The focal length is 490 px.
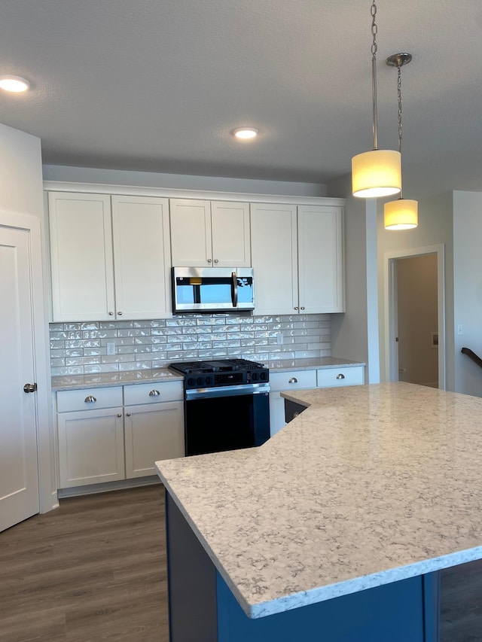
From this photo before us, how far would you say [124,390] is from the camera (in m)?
3.77

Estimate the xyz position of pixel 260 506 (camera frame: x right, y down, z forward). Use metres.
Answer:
(0.05, 0.50, 1.33)

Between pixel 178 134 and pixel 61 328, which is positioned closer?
pixel 178 134

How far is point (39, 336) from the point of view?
3.45m

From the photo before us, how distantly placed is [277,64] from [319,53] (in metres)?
0.21

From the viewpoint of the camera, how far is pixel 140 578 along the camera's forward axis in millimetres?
2605

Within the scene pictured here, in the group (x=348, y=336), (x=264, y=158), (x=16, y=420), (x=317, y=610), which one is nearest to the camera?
(x=317, y=610)

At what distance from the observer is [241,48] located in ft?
7.47

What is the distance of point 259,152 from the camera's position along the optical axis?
383 cm

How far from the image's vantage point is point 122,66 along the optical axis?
242 cm

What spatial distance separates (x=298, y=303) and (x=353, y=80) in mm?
2214

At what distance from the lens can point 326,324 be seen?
5.02 meters

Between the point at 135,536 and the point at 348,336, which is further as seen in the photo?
the point at 348,336

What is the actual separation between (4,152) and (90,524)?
2503 mm

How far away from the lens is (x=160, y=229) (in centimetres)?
405

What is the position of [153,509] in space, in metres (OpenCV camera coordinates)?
(-0.62, 1.34, 3.49)

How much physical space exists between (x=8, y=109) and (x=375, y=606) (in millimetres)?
3098

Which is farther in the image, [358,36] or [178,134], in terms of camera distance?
[178,134]

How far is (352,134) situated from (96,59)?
1.84 m

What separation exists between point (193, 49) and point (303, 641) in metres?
2.34

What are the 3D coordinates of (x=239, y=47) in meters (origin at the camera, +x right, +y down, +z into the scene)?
(-0.01, -1.26, 2.27)

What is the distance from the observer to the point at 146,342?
172 inches

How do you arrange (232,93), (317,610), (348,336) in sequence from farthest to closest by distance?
1. (348,336)
2. (232,93)
3. (317,610)
